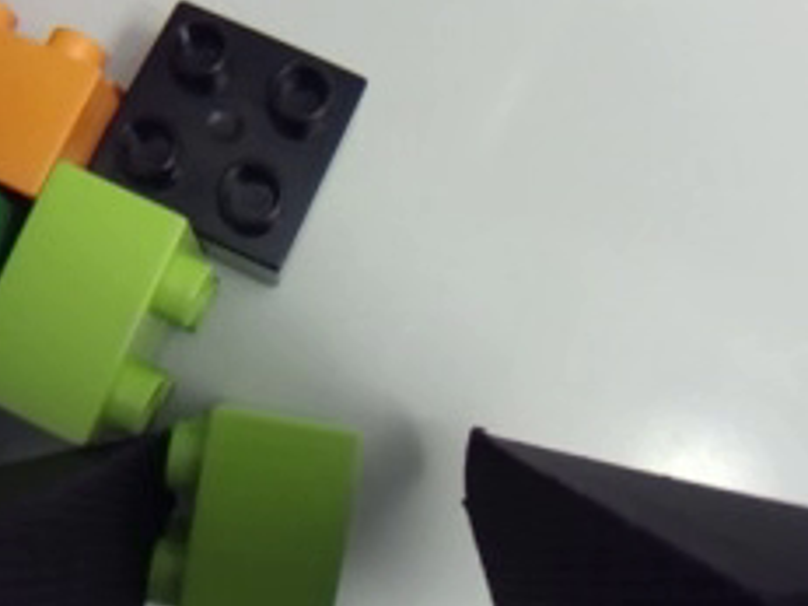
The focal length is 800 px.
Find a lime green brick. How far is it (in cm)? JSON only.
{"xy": [264, 537], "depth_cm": 9.1}
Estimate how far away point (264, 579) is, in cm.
9.1
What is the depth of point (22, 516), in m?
0.067
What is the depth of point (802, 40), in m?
0.144
